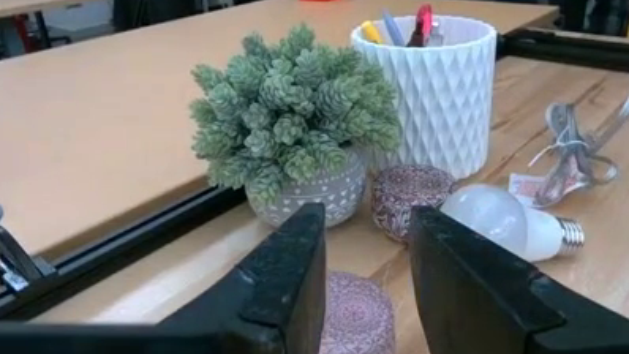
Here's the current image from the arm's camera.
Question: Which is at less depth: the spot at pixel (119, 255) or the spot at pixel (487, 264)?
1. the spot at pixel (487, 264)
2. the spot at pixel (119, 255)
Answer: 1. the spot at pixel (487, 264)

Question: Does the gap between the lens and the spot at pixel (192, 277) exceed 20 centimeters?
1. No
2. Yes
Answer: 2. Yes

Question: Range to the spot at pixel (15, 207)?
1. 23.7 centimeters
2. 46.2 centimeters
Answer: 2. 46.2 centimeters

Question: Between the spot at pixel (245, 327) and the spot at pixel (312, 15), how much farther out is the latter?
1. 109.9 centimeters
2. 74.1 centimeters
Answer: 1. 109.9 centimeters

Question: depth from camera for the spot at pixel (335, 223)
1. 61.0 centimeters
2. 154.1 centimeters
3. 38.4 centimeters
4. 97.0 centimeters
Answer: 3. 38.4 centimeters

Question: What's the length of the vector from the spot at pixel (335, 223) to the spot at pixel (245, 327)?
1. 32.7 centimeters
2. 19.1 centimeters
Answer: 1. 32.7 centimeters

